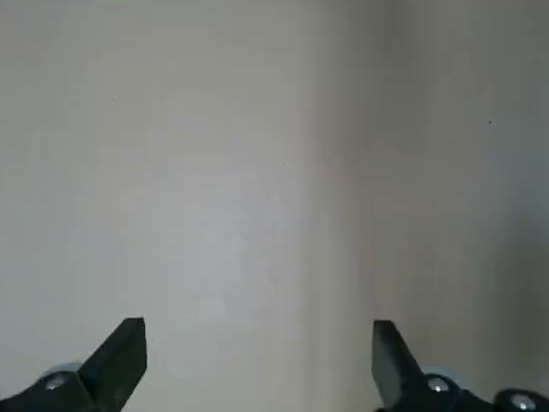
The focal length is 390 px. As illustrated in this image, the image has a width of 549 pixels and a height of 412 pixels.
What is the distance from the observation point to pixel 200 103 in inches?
21.75

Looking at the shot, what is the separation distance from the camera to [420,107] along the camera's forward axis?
1.768 ft

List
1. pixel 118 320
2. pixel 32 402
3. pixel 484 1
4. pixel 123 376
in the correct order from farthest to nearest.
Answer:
pixel 118 320 → pixel 484 1 → pixel 123 376 → pixel 32 402

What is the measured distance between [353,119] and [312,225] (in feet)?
0.537

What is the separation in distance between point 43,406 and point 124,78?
54.0 centimetres

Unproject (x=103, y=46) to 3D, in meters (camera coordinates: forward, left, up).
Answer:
(0.546, 0.242, 0.227)

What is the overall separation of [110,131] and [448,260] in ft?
1.752

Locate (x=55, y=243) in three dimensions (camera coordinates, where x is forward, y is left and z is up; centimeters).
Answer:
(59.6, 33.7, -5.7)

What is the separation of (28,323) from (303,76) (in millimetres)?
575

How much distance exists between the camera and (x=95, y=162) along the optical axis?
1.882ft

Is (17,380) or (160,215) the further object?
(17,380)

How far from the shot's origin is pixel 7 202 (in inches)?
23.19

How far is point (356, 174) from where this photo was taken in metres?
0.559

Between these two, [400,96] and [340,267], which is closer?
[400,96]

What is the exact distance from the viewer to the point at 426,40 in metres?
0.524

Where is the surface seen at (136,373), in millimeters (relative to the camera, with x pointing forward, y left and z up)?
(132, 47, -57)

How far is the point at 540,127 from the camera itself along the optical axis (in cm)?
53.5

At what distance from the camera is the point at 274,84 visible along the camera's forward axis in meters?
0.543

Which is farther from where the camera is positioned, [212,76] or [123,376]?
[212,76]

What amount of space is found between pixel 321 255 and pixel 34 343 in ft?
1.577

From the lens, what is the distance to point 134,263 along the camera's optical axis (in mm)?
597

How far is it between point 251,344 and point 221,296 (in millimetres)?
92

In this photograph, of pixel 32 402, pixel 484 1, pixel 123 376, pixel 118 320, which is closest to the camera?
pixel 32 402
